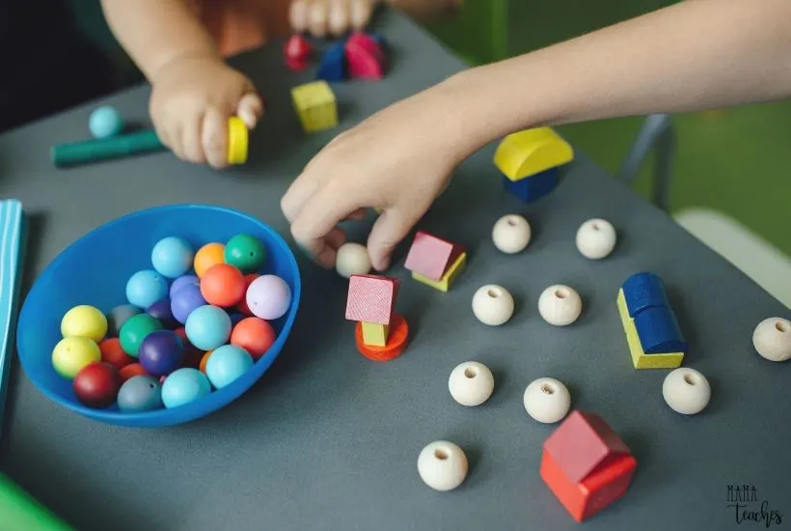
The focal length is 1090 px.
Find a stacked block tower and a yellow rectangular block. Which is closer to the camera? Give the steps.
Stacked block tower: at (586, 464), depth ≈ 47.4 cm
Yellow rectangular block: at (638, 348), depth ≈ 53.4 cm
Depths: 47.4 < 53.4
Closer to the camera: stacked block tower
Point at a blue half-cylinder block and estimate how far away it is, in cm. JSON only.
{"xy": [533, 184], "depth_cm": 61.4}
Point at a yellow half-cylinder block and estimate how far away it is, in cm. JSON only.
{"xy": [531, 153], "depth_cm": 59.9}
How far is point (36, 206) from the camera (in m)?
0.636
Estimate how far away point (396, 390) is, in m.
0.535
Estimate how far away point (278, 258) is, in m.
0.578
